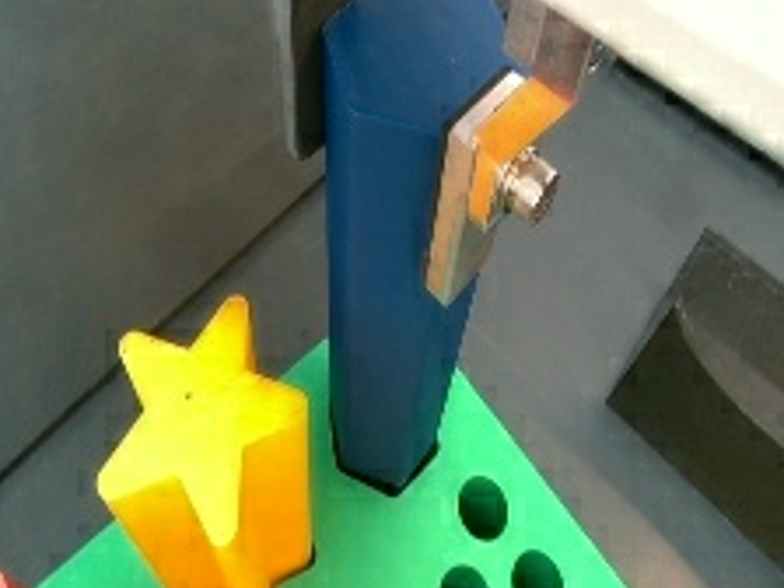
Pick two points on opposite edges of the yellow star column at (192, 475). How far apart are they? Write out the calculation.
Real span ≈ 5.9 cm
Edges: (99, 479), (309, 472)
Span in the image = √((309 − 99)² + (479 − 472)²) = 210 px
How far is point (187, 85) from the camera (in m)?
0.321
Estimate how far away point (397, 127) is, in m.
0.122
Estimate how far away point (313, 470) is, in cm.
24.3
